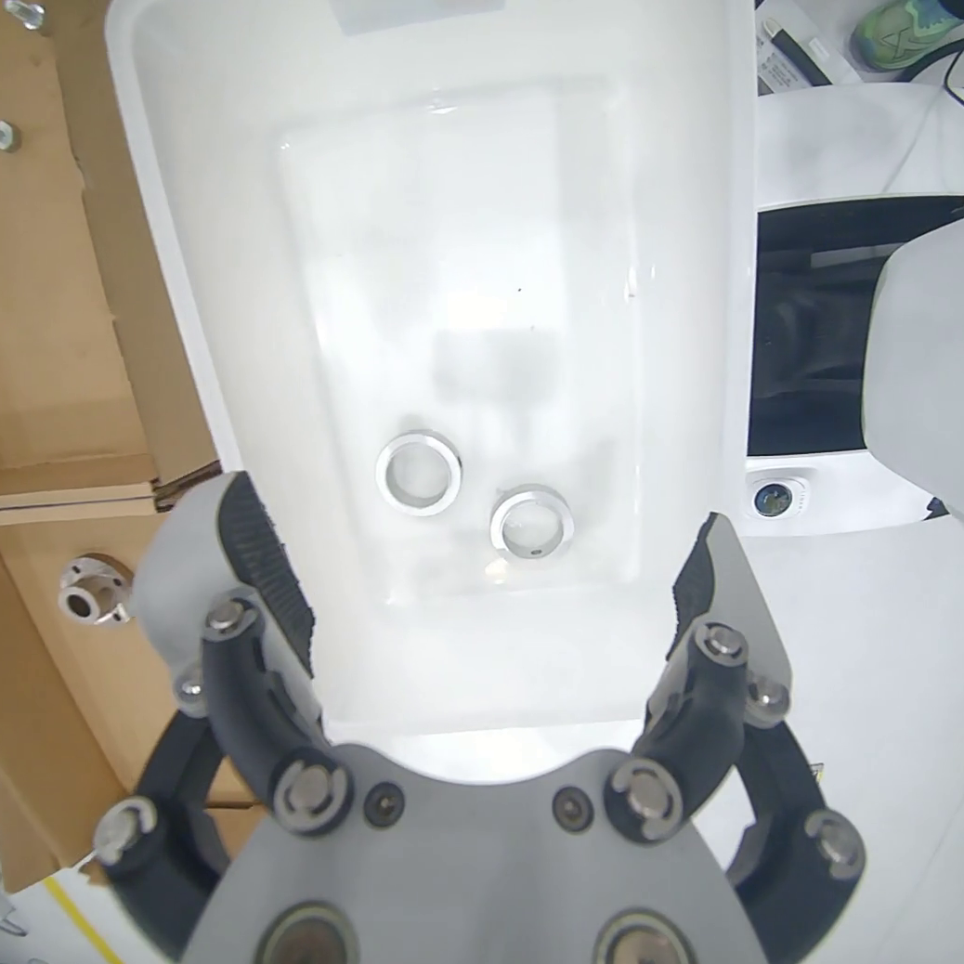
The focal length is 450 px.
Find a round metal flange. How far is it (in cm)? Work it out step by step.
Location: (531, 526)
Endpoints: (490, 522), (573, 522)
Span in pixels = 573 − 490 = 83 px
Actual span ≈ 4.8 cm
Distance = focal length × actual span / span in pixels = 450 × 4.8 / 83 = 26.0 cm
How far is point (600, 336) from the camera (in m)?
0.237
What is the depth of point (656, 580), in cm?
28.3
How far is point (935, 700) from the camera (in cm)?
113.3
